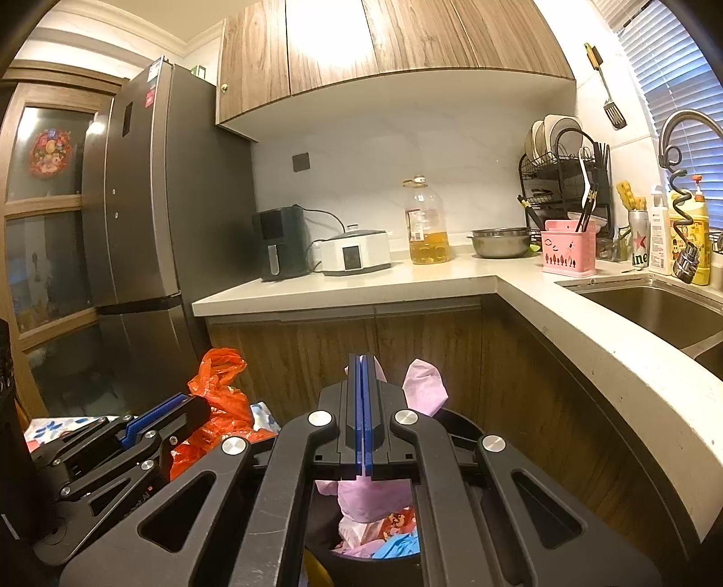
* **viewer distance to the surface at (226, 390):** 167 mm
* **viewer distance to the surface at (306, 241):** 1210 mm
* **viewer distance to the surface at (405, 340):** 763 mm
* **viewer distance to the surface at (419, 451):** 65 mm
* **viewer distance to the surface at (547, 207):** 945 mm
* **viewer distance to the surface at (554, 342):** 326 mm
